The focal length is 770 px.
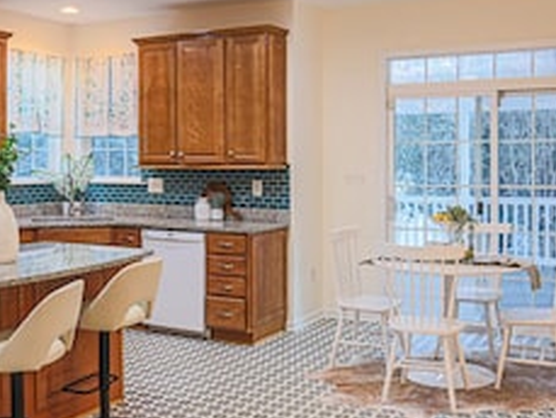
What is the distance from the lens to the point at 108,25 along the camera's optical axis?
23.4 feet

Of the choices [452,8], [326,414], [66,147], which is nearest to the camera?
[326,414]

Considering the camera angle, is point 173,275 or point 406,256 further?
point 173,275

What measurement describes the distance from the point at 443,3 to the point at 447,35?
260mm

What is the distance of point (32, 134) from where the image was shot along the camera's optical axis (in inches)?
274

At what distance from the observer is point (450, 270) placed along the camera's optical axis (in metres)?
4.45

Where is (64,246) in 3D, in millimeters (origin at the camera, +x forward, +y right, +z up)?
(4323, -1208, -208)

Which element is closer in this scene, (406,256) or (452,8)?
(406,256)

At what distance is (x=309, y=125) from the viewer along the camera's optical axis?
640cm

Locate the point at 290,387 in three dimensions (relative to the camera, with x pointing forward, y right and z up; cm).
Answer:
(473, 7, -108)

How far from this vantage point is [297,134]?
20.4 ft

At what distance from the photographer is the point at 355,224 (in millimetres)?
6547

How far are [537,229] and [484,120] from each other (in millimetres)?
946

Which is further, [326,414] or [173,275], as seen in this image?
[173,275]

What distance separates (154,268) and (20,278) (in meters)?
0.72

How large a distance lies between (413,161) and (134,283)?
3.30 meters

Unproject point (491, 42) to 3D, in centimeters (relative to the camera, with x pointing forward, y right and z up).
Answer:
(597, 167, 130)

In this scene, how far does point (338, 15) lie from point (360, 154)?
1211mm

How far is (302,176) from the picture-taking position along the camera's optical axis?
6311 millimetres

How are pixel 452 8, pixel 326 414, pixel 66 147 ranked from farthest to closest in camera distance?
pixel 66 147 > pixel 452 8 > pixel 326 414

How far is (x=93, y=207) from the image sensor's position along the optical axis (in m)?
7.28

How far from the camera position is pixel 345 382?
4821 millimetres

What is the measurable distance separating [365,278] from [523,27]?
7.76 feet
